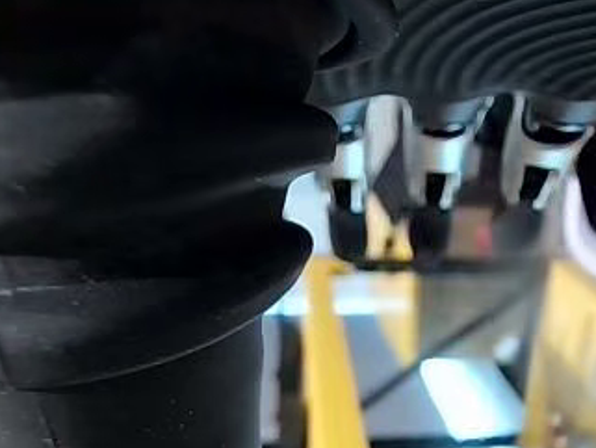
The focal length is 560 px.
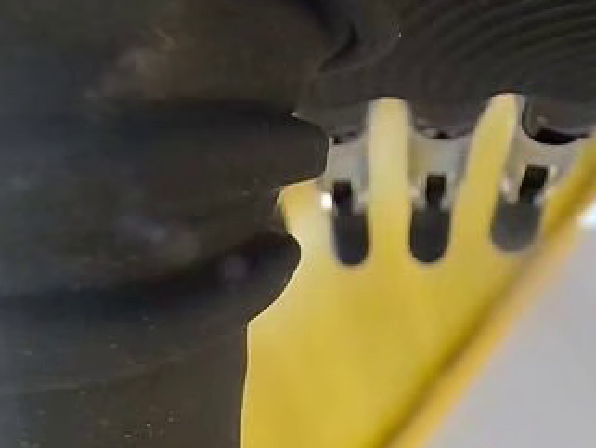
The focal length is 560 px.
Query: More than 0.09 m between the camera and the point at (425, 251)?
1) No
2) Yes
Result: 2
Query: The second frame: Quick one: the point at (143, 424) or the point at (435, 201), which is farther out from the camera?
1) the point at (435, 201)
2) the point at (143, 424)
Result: 1
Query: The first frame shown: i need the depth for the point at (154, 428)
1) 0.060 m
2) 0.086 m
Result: 1
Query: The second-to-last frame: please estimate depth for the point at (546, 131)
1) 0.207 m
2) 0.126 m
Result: 2
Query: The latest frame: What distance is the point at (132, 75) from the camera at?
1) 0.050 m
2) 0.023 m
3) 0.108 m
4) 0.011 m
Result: 1
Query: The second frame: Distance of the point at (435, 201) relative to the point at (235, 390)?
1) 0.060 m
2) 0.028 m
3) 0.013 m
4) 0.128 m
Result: 4
